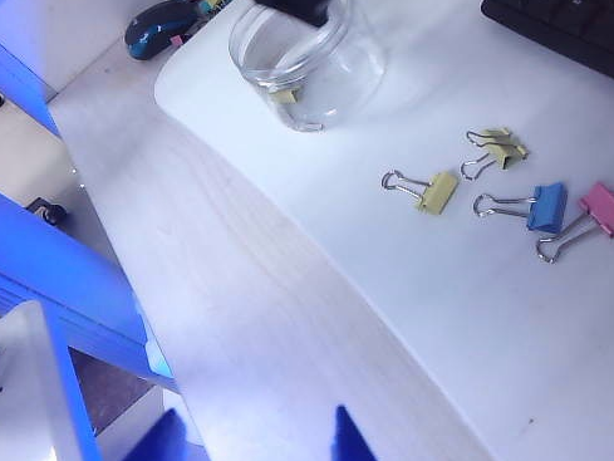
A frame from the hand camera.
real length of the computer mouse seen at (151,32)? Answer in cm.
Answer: 9.7
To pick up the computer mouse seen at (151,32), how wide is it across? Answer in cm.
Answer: 4.8
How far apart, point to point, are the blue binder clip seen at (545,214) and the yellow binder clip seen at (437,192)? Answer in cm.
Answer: 6.5
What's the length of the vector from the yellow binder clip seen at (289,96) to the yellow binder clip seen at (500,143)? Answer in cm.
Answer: 15.2
